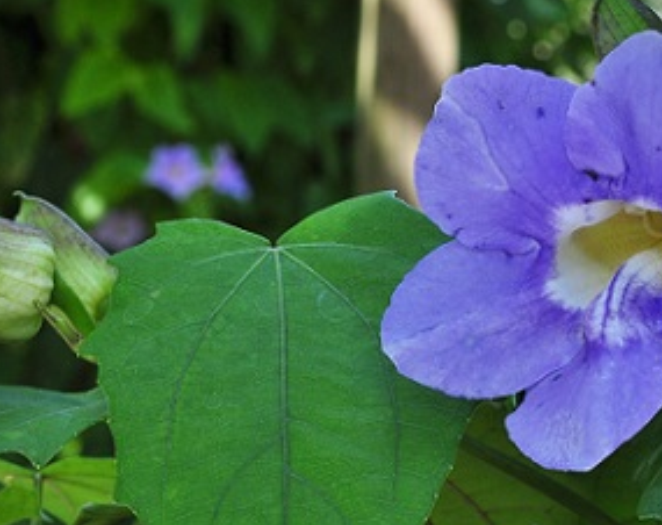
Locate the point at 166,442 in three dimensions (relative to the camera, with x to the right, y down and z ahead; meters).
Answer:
(-0.03, 0.04, 0.36)

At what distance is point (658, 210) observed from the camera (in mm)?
411

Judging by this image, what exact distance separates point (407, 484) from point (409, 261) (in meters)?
0.08

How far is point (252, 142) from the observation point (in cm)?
237

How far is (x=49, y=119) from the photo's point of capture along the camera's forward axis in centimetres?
249

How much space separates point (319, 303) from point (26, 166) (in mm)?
2115

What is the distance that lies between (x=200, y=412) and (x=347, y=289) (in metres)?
0.06

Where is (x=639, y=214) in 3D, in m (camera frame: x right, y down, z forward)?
(0.07, -0.01, 0.43)

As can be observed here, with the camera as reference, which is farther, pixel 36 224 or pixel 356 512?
pixel 36 224

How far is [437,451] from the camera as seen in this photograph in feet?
1.19

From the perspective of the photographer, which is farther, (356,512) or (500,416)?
(500,416)

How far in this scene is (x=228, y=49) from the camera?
2.54 meters

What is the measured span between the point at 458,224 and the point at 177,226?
7 cm

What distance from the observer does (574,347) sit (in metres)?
0.39

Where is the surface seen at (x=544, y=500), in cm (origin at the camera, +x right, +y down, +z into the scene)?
(6, 6, 47)

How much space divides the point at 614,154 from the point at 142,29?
2102 mm

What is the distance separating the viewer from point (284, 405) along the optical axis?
0.36 metres

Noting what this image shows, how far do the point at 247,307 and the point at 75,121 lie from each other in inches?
82.8

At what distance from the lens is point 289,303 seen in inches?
15.6

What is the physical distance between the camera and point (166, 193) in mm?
2347
